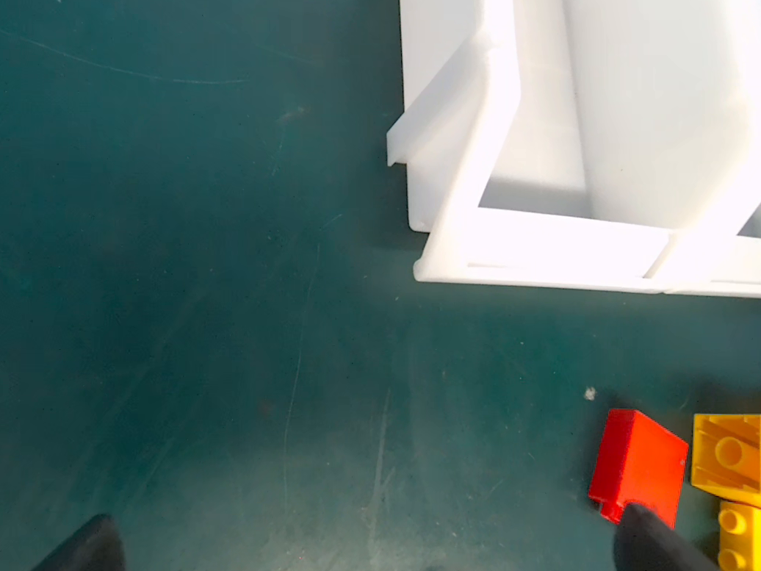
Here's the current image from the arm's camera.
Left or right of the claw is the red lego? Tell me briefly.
From what I can see, right.
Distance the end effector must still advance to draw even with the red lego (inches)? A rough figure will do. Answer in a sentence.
I'd say 3 inches.
